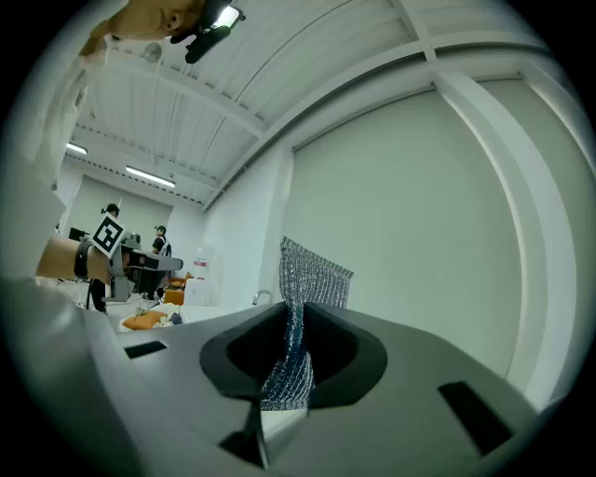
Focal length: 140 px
In this image, is the scrubber located at (311, 271) over 18 centimetres away from the camera?
No

ok so the spot at (249, 224) and the spot at (291, 289), which one is further away from the camera in this shot
The spot at (249, 224)

What depth would a depth sensor at the camera report for the spot at (221, 158)? Roughly is fine. Write numbers in words.
Two hundred sixteen centimetres

How far does the spot at (221, 178) lie from the point of view of this shot? Roughly is fine. Write numbers in words.
Two hundred seventy-one centimetres

Which is the more distant of the spot at (276, 243) and the spot at (192, 279)?
The spot at (192, 279)

Work out how far the spot at (184, 295) is from the camera's viewpoint. Roughly is fine. Write numbers in words.
One hundred forty-nine centimetres

